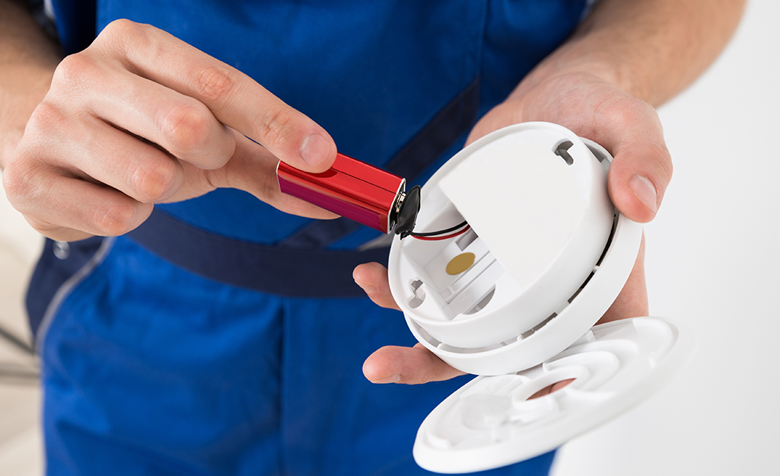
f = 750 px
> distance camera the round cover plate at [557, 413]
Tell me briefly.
The round cover plate at [557, 413] appears at a camera distance of 0.248 metres.
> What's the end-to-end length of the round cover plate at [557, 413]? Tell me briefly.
The longest side of the round cover plate at [557, 413] is approximately 0.103 metres.
